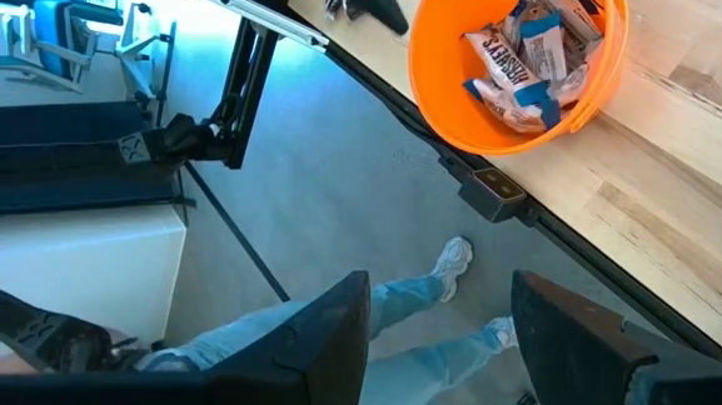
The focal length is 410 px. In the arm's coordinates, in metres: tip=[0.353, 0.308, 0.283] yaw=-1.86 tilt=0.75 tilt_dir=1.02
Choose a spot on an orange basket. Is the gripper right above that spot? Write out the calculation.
Orange basket: pixel (454, 13)
Where the gripper would land: (667, 192)
Offset right in the picture ≈ -0.143 m
Offset up in the picture ≈ 0.139 m
Picture right, in the arm's axes = (cos(yaw), sin(yaw)) = (cos(-1.86), sin(-1.86)) = (-0.285, -0.958)
Picture up, in the arm's axes = (-sin(yaw), cos(yaw)) = (0.958, -0.285)
Move = offset right × picture right + offset up × picture up = -0.143 × (-0.285, -0.958) + 0.139 × (0.958, -0.285) = (0.174, 0.097) m
Goal = tip + move = (0.353, 0.308) + (0.174, 0.097) = (0.527, 0.405) m
Distance to move = √(0.174² + 0.097²) = 0.199 m
Lined up (within 0.02 m)? 0.199 ≥ 0.02, so no
